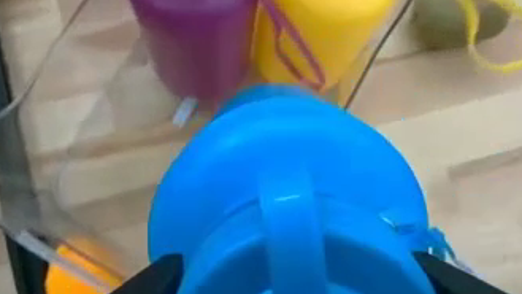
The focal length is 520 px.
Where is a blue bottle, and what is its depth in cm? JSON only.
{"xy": [289, 216], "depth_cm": 7.7}
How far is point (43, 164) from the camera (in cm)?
37.3
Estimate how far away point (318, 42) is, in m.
0.280
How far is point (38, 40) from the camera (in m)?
0.385
